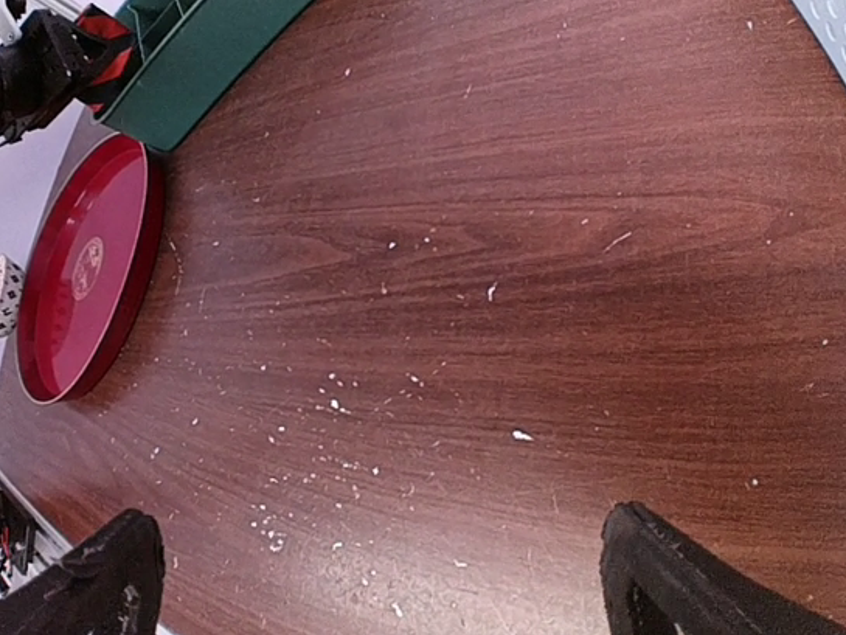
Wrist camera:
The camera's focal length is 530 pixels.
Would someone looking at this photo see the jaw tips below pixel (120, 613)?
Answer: no
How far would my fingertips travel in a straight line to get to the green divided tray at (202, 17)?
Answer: about 42.0 cm
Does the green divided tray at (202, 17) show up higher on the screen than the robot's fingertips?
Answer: yes
